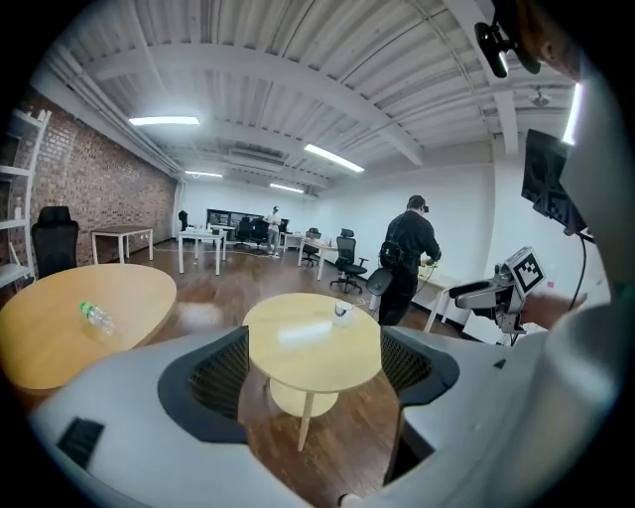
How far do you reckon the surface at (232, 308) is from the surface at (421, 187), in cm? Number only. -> 361
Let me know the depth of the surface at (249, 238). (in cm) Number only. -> 519
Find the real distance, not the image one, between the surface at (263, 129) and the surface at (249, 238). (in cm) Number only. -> 369
